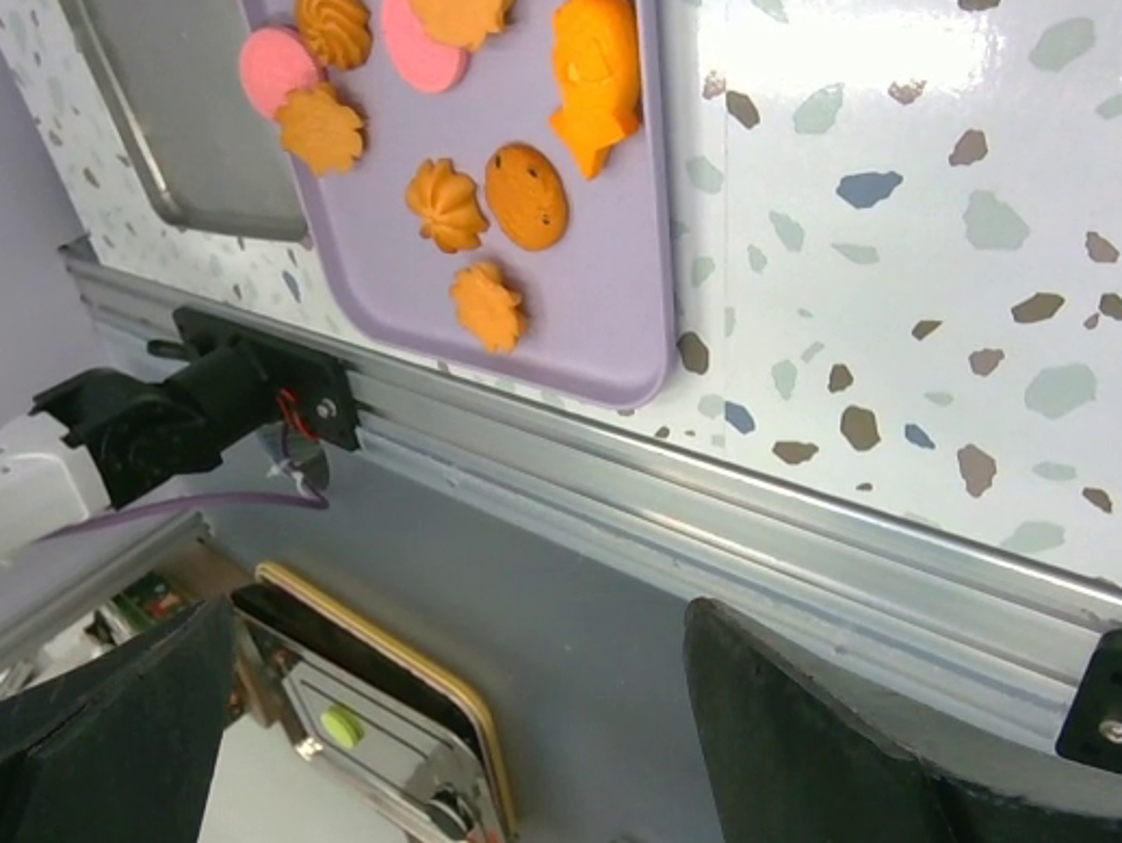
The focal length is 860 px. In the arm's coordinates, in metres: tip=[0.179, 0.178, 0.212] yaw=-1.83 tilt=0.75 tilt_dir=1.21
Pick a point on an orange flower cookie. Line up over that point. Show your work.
Orange flower cookie: at (321, 128)
Spot straight below the gripper: (928, 204)
Error right in the image ~ -0.260 m
Error up in the image ~ -0.043 m, after correcting for the viewing angle (in raw pixels, the point is above the landing spot)
Image right, in the arm's axes = (cos(yaw), sin(yaw)) = (cos(-1.83), sin(-1.83)) = (-0.256, -0.967)
Image up, in the arm's axes = (-sin(yaw), cos(yaw)) = (0.967, -0.256)
Move = error right * image right + error up * image up = -0.260 * (-0.256, -0.967) + (-0.043) * (0.967, -0.256) = (0.025, 0.262) m
New position = tip + move = (0.179, 0.178) + (0.025, 0.262) = (0.204, 0.440) m
Distance to move = sqrt(0.025**2 + 0.262**2) = 0.263 m
Already lined up (within 0.02 m)? 0.263 >= 0.02, so no
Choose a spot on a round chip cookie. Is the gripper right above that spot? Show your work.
Round chip cookie: at (527, 202)
Spot straight below the gripper: (928, 204)
Error right in the image ~ -0.143 m
Error up in the image ~ -0.044 m
Image right, in the arm's axes = (cos(yaw), sin(yaw)) = (cos(-1.83), sin(-1.83)) = (-0.256, -0.967)
Image up, in the arm's axes = (-sin(yaw), cos(yaw)) = (0.967, -0.256)
Move = error right * image right + error up * image up = -0.143 * (-0.256, -0.967) + (-0.044) * (0.967, -0.256) = (-0.006, 0.150) m
New position = tip + move = (0.179, 0.178) + (-0.006, 0.150) = (0.173, 0.328) m
Distance to move = sqrt((-0.006)**2 + 0.150**2) = 0.150 m
Lined up (within 0.02 m)? 0.150 >= 0.02, so no
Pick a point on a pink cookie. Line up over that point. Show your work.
Pink cookie: at (278, 63)
Spot straight below the gripper: (928, 204)
Error right in the image ~ -0.288 m
Error up in the image ~ -0.022 m, after correcting for the viewing angle (in raw pixels, the point is above the landing spot)
Image right, in the arm's axes = (cos(yaw), sin(yaw)) = (cos(-1.83), sin(-1.83)) = (-0.256, -0.967)
Image up, in the arm's axes = (-sin(yaw), cos(yaw)) = (0.967, -0.256)
Move = error right * image right + error up * image up = -0.288 * (-0.256, -0.967) + (-0.022) * (0.967, -0.256) = (0.052, 0.284) m
New position = tip + move = (0.179, 0.178) + (0.052, 0.284) = (0.231, 0.462) m
Distance to move = sqrt(0.052**2 + 0.284**2) = 0.289 m
Already lined up (within 0.02 m)? 0.289 >= 0.02, so no
